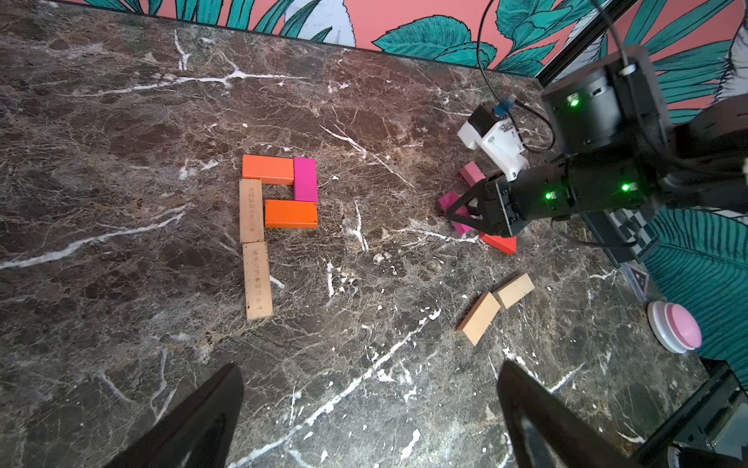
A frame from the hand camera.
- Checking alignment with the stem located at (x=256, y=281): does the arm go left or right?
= left
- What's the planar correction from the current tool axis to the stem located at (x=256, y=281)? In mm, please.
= left: 116 / down: 83
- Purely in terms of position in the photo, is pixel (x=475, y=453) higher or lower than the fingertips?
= lower
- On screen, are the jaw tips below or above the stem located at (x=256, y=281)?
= below
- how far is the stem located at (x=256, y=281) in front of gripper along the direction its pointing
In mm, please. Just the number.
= 159
